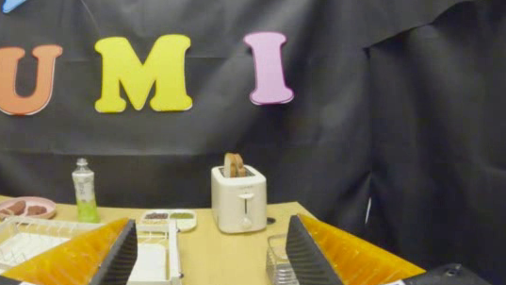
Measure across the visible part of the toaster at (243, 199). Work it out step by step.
True size ≈ 13.8 cm
Edges: (211, 199), (266, 199)
Apparent size = 266 - 211 = 55 px
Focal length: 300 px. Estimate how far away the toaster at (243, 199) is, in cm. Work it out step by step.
Distance from the camera = focal length · true size / apparent size = 300 · 13.8 / 55 = 75.3 cm
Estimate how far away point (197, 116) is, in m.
1.098
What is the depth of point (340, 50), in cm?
118.0
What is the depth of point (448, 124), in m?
0.672
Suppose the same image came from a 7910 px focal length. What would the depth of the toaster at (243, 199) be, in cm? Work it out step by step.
Distance from the camera = focal length · true size / apparent size = 7910 · 13.8 / 55 = 1984.7 cm
